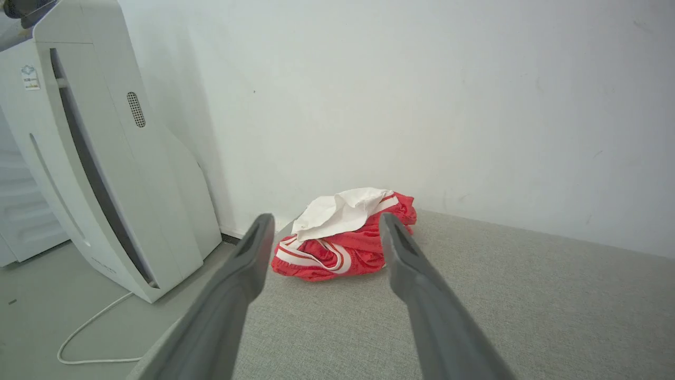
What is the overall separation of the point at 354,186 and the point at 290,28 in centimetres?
40.3

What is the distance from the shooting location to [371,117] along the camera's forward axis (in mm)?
580

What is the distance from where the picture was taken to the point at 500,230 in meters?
0.392

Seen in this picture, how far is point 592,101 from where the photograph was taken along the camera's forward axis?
39.6cm

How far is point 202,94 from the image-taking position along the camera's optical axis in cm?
78.1

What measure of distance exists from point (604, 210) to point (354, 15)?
603 millimetres

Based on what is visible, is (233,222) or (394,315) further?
(233,222)

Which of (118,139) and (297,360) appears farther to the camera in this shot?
(118,139)

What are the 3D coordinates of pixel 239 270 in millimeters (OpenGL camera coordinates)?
(-29, -26, -78)

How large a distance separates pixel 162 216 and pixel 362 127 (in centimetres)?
60.9

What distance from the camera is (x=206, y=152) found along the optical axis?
2.931 feet

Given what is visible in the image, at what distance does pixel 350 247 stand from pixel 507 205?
1.321 ft

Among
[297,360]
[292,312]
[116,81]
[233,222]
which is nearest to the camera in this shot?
[297,360]

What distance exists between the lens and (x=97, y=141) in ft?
1.772

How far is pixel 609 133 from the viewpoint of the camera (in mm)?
403

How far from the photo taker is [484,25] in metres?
0.417

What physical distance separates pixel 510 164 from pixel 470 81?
181mm

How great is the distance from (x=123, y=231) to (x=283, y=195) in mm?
428

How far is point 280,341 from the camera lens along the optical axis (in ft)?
0.873

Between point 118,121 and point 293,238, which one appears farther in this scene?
point 118,121

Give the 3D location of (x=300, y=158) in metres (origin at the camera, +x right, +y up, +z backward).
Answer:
(-0.099, 0.070, -0.722)

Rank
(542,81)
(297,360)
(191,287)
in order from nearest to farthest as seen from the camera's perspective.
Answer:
1. (297,360)
2. (542,81)
3. (191,287)

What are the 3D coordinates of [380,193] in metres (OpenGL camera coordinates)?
(0.056, -0.013, -0.326)
